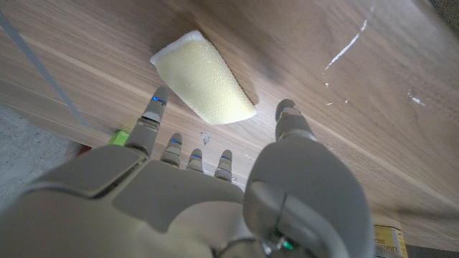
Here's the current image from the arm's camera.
Someone facing the camera is told to glance toward the green block at (119, 136). With 12 o'clock straight ahead, should they glance nearer 9 o'clock or 3 o'clock? Return JSON.
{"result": "3 o'clock"}
To move the green block at (119, 136) toward the middle of the image, do I slide it right or left? Return JSON.
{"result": "right"}
If the image is covered over from the bottom upward, is the sponge hidden before the green block at (119, 136)? Return JSON.
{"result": "no"}
